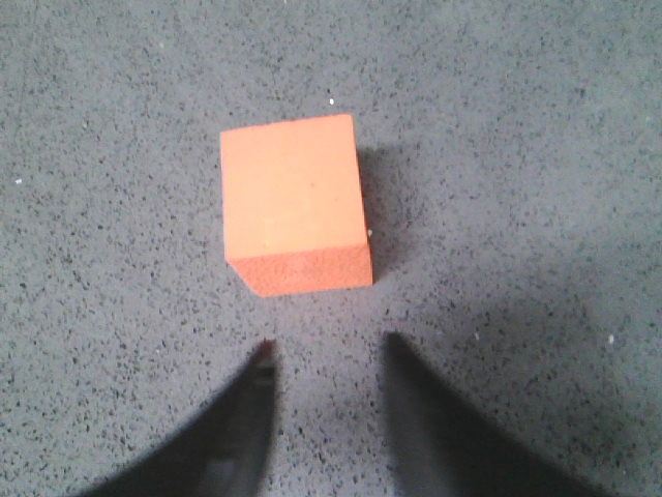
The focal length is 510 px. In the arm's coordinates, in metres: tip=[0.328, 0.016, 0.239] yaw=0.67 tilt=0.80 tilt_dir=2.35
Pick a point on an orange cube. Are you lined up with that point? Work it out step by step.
Orange cube: pixel (293, 202)
Going straight down, the gripper lands at: (371, 425)
Offset right in the picture: about -0.025 m
Offset up in the picture: about 0.082 m
Picture right, in the arm's axes = (cos(yaw), sin(yaw)) = (cos(0.67), sin(0.67)) = (0.784, 0.621)
Picture up, in the arm's axes = (-sin(yaw), cos(yaw)) = (-0.621, 0.784)
Move = offset right * picture right + offset up * picture up = -0.025 * (0.784, 0.621) + 0.082 * (-0.621, 0.784) = (-0.071, 0.049) m
New position = tip + move = (0.328, 0.016) + (-0.071, 0.049) = (0.257, 0.065) m
Distance to move = sqrt((-0.071)^2 + 0.049^2) = 0.086 m
Lined up (within 0.02 m)? 0.086 >= 0.02, so no
